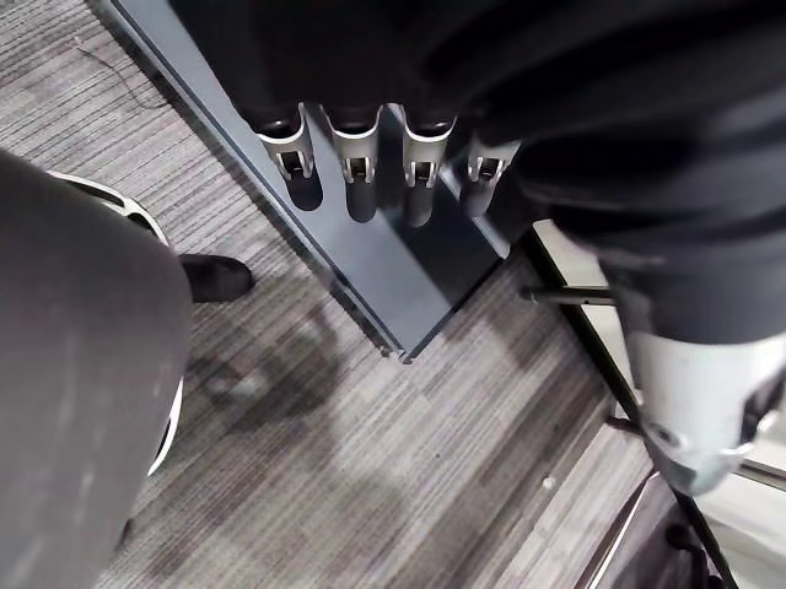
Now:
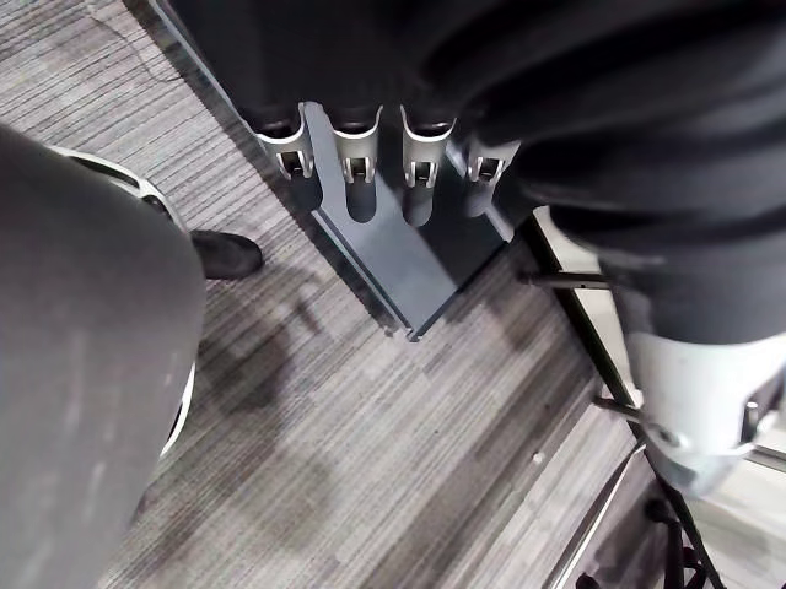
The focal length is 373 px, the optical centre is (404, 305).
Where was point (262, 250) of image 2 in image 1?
[252, 272]
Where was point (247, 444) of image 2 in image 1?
[238, 471]
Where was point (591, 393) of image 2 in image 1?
[603, 413]
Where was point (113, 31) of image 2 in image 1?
[100, 61]
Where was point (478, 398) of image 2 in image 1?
[481, 419]
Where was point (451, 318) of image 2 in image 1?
[450, 336]
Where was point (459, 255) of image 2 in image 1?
[453, 273]
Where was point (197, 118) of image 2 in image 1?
[184, 142]
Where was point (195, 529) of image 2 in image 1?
[185, 559]
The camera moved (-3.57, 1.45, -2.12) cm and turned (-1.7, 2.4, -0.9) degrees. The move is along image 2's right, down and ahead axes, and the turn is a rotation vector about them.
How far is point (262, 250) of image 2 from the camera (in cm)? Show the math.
Same point in image 1: (252, 272)
Lens distortion: small
With the camera's turn undone = (252, 272) rotated by (1.7, -2.4, 0.9) degrees = (234, 258)
Shift in x = 234 − 262 = -28 px
Pixels from centre = 234 − 404 = -170 px
Depth = (focal length × move right − pixels from centre × move ahead) ÷ shift = (373 × (-3.57) − (-170) × (-2.12)) ÷ (-28) = (-1331.61 − 360.4) ÷ (-28) = -1692.01 ÷ (-28) = 60.4 cm
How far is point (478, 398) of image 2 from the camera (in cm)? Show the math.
Same point in image 1: (481, 419)
Lens distortion: small
With the camera's turn undone = (481, 419) rotated by (1.7, -2.4, 0.9) degrees = (463, 407)
Shift in x = 463 − 478 = -15 px
Pixels from centre = 463 − 404 = 59 px
Depth = (focal length × move right − pixels from centre × move ahead) ÷ shift = (373 × (-3.57) − 59 × (-2.12)) ÷ (-15) = (-1331.61 − (-125.08)) ÷ (-15) = -1206.53 ÷ (-15) = 80.4 cm
